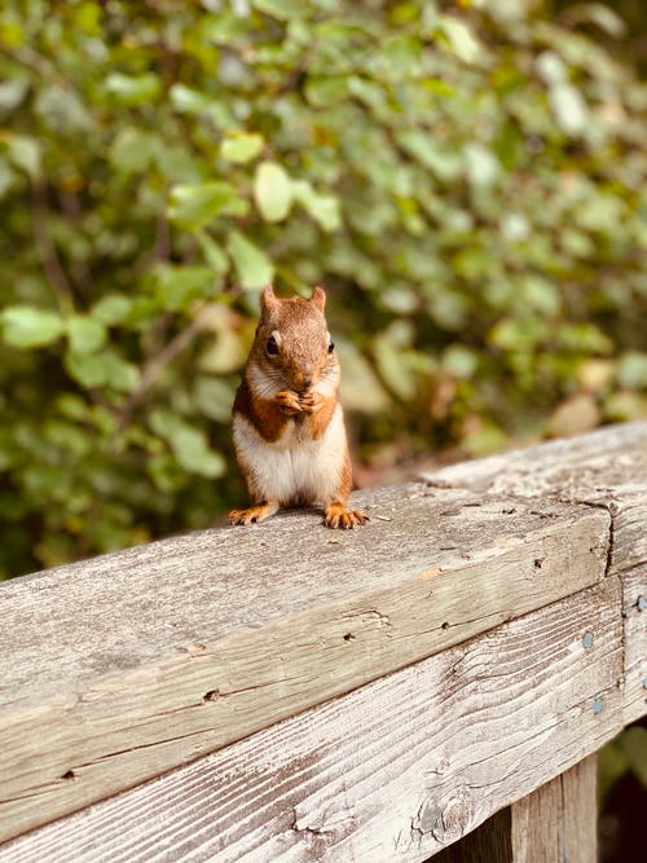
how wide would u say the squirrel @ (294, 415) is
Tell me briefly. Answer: About 0.064 m, judging by the image.
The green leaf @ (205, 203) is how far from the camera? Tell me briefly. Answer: Maybe 1.071 m.
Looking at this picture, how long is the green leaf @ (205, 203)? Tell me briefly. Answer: I make the green leaf @ (205, 203) about 0.056 m.
